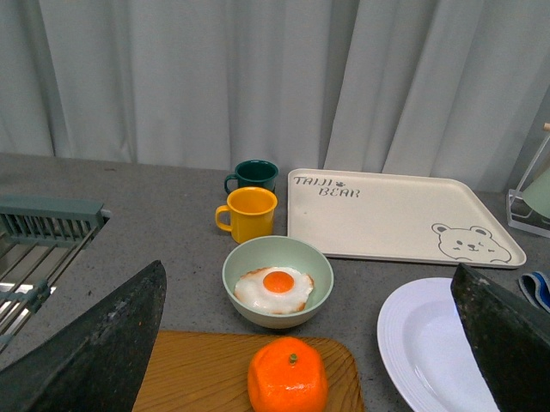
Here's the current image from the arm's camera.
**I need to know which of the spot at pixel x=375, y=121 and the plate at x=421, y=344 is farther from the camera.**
Comparing the spot at pixel x=375, y=121 with the plate at x=421, y=344, the object at greater depth is the spot at pixel x=375, y=121.

